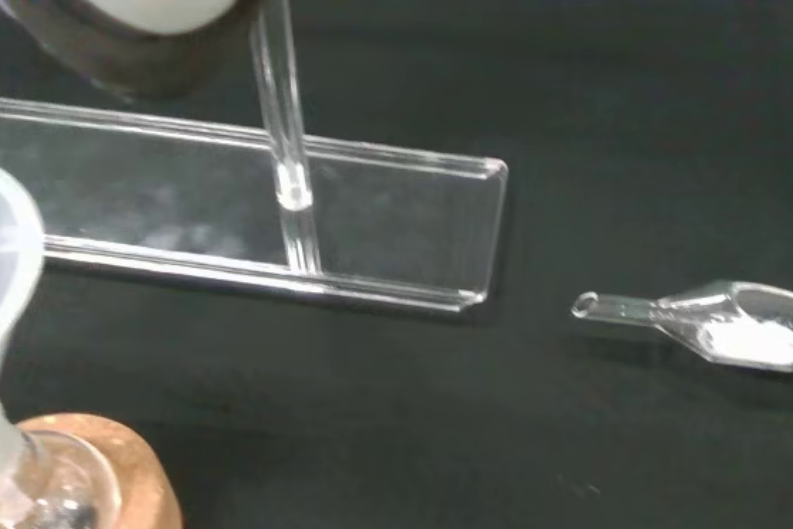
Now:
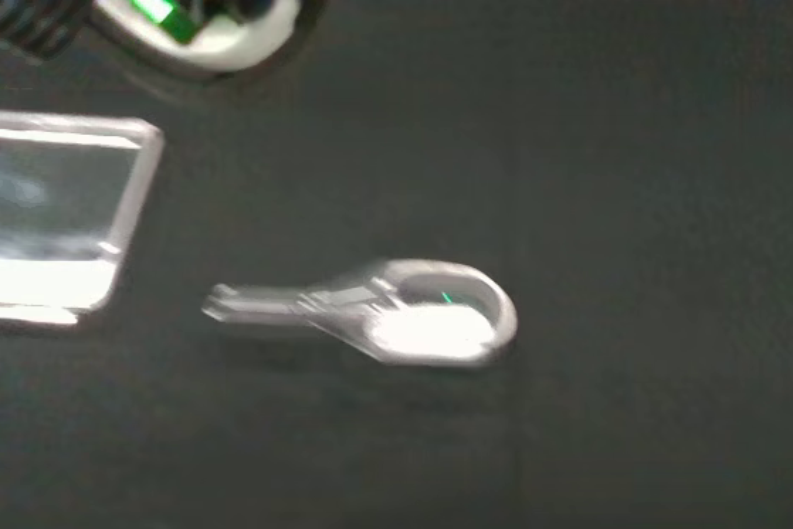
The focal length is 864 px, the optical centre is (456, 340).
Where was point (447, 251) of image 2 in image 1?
[754, 278]
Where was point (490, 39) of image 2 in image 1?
[770, 101]
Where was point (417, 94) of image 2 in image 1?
[713, 146]
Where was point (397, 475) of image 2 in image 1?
[735, 454]
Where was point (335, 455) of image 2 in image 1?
[682, 434]
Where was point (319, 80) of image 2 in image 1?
[629, 131]
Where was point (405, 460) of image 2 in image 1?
[739, 443]
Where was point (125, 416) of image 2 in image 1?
[514, 388]
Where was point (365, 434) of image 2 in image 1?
[704, 420]
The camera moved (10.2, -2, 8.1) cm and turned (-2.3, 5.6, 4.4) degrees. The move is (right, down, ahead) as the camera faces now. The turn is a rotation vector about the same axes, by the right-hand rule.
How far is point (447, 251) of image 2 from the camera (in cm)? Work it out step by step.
In image 1: (754, 278)
Lens distortion: small
Without the rotation = (754, 278) rotated by (2.3, -5.6, -4.4) degrees = (657, 226)
Shift in x = 657 - 447 = 210 px
Pixels from centre = 657 - 456 = 201 px
Depth = (focal length * move right - pixels from centre * move ahead) / shift = (864 * 10.2 - 201 * 8.1) / 210 = (8812.8 - 1628.1) / 210 = 7184.7 / 210 = 34.2 cm
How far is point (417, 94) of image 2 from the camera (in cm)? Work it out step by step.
In image 1: (713, 146)
Lens distortion: small
Without the rotation = (713, 146) rotated by (2.3, -5.6, -4.4) degrees = (609, 98)
Shift in x = 609 - 417 = 192 px
Pixels from centre = 609 - 456 = 153 px
Depth = (focal length * move right - pixels from centre * move ahead) / shift = (864 * 10.2 - 153 * 8.1) / 192 = (8812.8 - 1239.3) / 192 = 7573.5 / 192 = 39.4 cm
